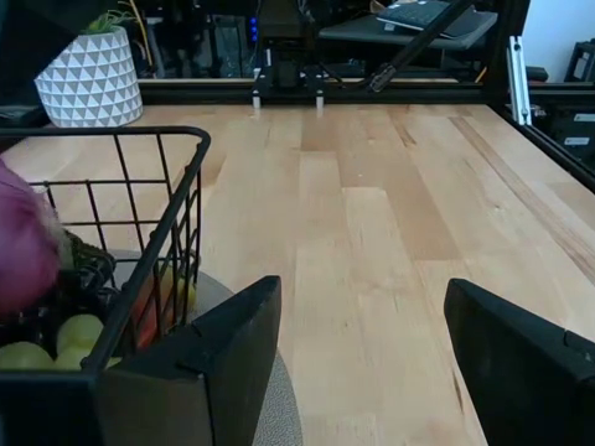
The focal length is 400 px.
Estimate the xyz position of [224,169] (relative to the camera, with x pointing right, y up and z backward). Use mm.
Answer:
(-87, 65, -496)

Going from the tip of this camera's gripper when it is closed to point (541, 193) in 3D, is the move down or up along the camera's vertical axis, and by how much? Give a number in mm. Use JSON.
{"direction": "up", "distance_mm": 52}

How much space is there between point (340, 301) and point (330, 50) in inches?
34.43

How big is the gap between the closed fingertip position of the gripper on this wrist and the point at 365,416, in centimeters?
14.1

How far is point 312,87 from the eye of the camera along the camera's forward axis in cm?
69.4

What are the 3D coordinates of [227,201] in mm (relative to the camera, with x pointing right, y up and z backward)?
(-73, 23, -430)

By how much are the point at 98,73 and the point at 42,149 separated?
0.129 metres

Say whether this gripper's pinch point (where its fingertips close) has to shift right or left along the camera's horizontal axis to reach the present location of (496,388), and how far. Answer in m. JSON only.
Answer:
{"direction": "right", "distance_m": 0.021}

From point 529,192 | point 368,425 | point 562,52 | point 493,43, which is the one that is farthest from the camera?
point 562,52

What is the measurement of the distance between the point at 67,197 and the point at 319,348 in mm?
349

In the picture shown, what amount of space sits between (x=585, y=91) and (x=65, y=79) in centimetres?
84.1

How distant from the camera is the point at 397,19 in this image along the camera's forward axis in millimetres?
915

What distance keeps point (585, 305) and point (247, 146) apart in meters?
0.428

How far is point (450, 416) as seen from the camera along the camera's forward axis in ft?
0.702

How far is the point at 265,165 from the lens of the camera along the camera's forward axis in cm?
50.3

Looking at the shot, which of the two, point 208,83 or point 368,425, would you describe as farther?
point 208,83

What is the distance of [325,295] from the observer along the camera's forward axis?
30.1cm

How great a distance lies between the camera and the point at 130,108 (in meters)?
0.640

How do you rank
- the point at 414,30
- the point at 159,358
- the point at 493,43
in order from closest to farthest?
1. the point at 159,358
2. the point at 493,43
3. the point at 414,30

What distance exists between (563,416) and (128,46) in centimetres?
69.1

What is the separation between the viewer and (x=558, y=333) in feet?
0.228

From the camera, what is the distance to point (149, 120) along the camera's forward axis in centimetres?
65.5

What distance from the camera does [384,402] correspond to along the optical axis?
0.225m

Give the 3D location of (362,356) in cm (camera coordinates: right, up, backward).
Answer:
(4.2, -8.5, -25.2)

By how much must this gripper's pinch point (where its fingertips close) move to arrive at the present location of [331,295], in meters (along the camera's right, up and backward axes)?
(0.007, -0.034, -0.193)

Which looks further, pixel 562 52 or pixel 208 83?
pixel 562 52

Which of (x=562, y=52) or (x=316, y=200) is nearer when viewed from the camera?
(x=316, y=200)
